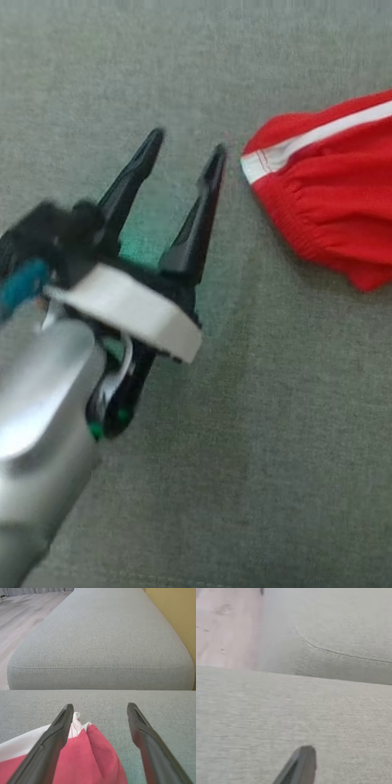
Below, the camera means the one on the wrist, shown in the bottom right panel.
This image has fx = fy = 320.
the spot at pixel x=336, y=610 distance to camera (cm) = 56
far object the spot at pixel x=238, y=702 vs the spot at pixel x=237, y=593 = spot at pixel x=237, y=593
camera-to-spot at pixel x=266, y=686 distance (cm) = 28
